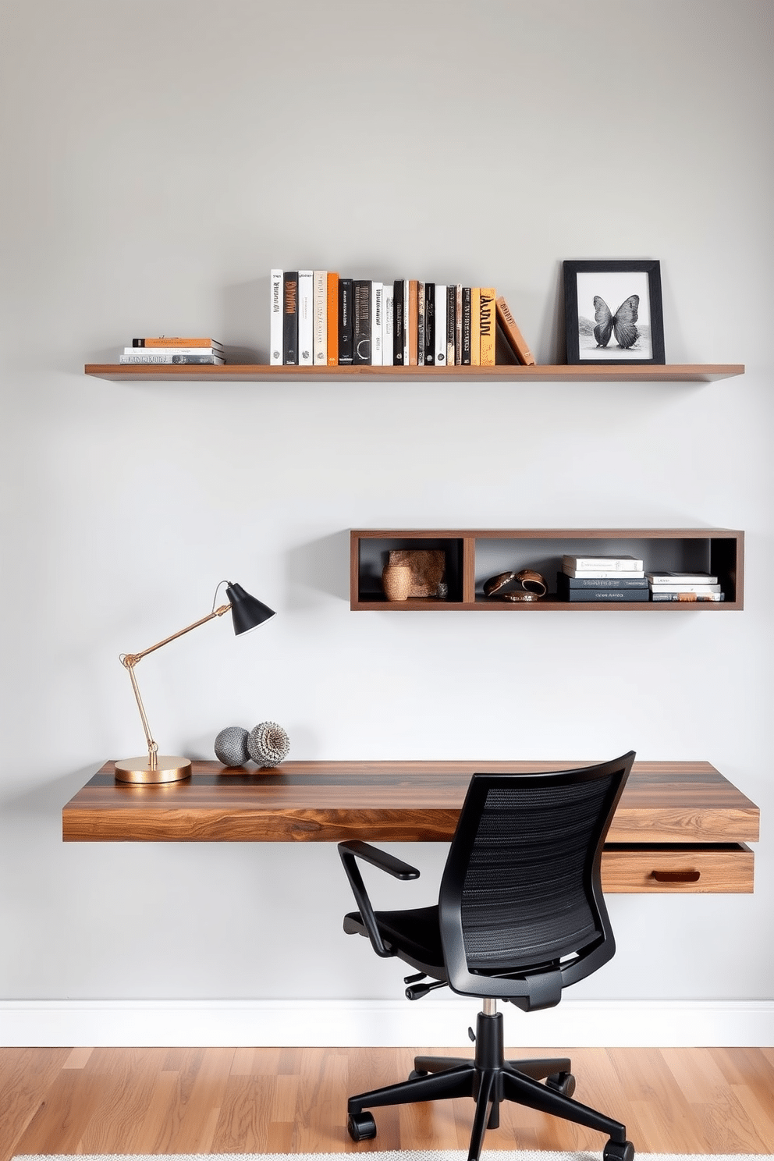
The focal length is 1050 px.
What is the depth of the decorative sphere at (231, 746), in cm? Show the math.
Endpoints: (231, 726), (231, 766)
Real size ≈ 11.1 cm
Size in pixels = 766 - 726 = 40 px
Distance from the camera = focal length × real size / size in pixels = 1050 × 11.1 / 40 = 291.4 cm
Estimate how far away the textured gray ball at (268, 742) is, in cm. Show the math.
Endpoints: (268, 721), (268, 767)
Real size ≈ 12.5 cm
Size in pixels = 767 - 721 = 46 px
Distance from the camera = focal length × real size / size in pixels = 1050 × 12.5 / 46 = 285.3 cm
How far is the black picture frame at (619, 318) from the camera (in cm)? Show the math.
Endpoints: (613, 260), (613, 362)
Real size ≈ 28.3 cm
Size in pixels = 362 - 260 = 102 px
Distance from the camera = focal length × real size / size in pixels = 1050 × 28.3 / 102 = 291.3 cm
